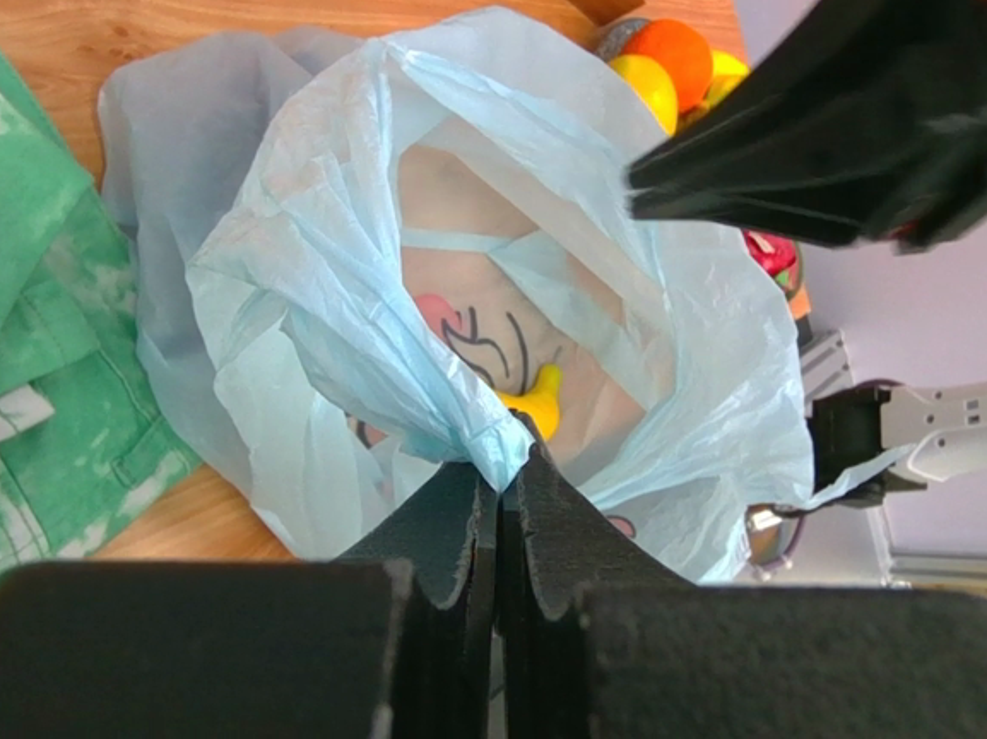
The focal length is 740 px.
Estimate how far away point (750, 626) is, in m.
0.032
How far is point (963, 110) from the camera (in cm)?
16.6
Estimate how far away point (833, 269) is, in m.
0.864
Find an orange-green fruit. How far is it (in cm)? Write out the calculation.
Location: (669, 41)
Endpoints: (645, 28), (706, 88)
Span in pixels = √((706 − 645)² + (88 − 28)²) = 86 px
Physical span ≈ 6.6 cm
Distance = focal length × physical span / span in pixels = 740 × 6.6 / 86 = 56.8 cm
